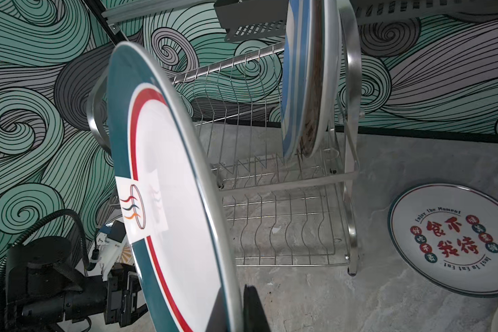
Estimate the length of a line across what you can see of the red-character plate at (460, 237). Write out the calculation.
Physical span ~ 18.7 cm
Edge pixels: (441, 286), (482, 193)
Span in the image = sqrt((482 - 441)**2 + (286 - 193)**2) = 102 px
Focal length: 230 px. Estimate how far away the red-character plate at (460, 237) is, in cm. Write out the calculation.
Depth = focal length * physical span / span in the image = 230 * 18.7 / 102 = 42.2 cm
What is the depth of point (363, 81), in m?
0.559
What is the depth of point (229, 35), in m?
0.427
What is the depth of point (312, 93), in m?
0.199
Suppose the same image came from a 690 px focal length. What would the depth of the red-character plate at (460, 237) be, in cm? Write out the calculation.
Depth = focal length * physical span / span in the image = 690 * 18.7 / 102 = 126.5 cm
